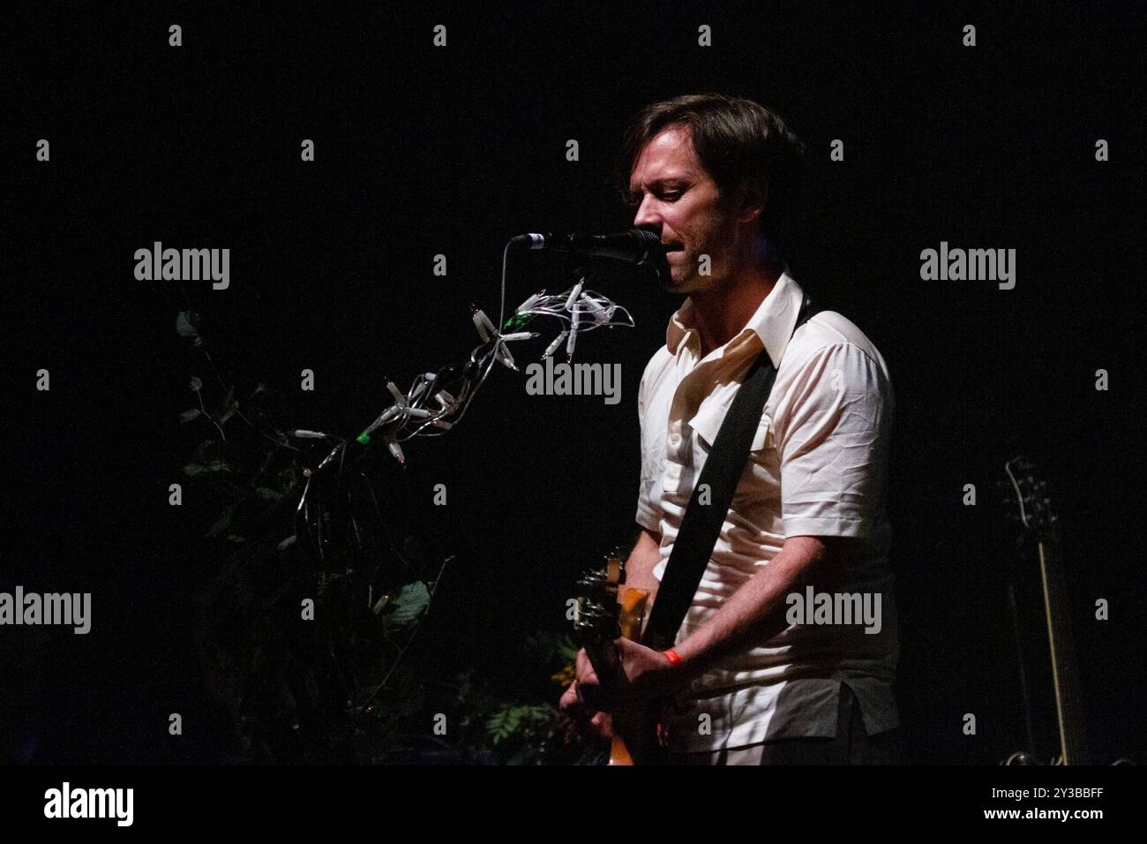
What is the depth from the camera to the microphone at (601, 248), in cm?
296.3
